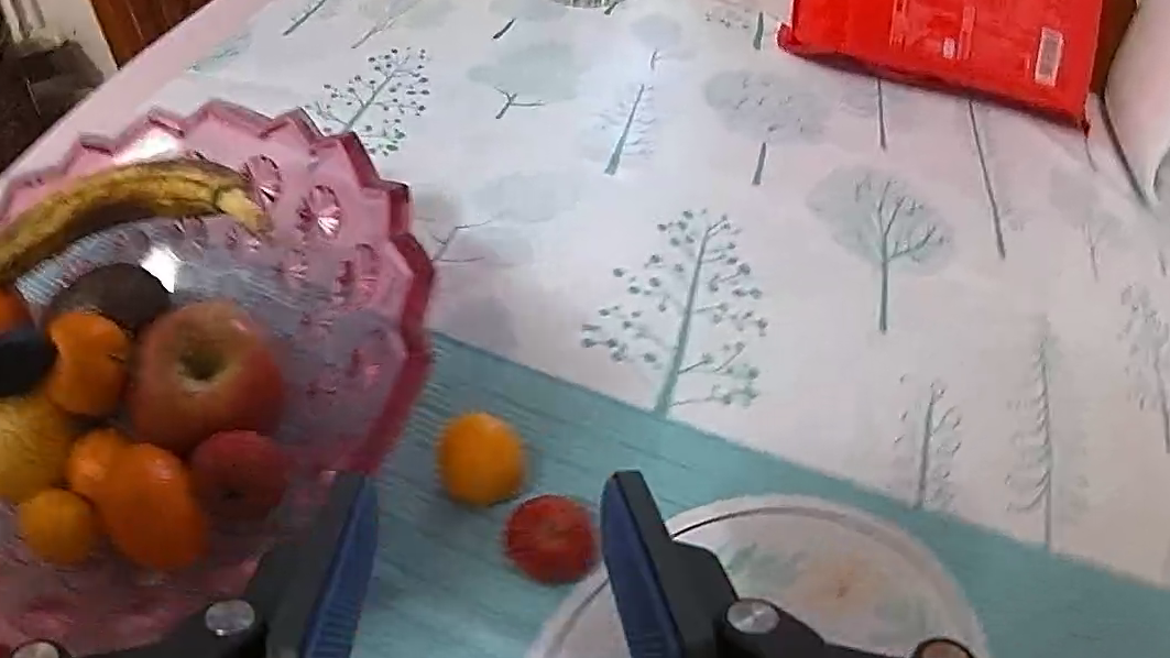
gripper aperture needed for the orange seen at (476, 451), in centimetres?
approx. 3.2 cm

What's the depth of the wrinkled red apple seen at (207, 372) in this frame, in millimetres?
approx. 235 mm

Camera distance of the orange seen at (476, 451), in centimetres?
approx. 24.4 cm

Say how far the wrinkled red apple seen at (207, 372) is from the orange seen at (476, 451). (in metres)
approx. 0.104 m

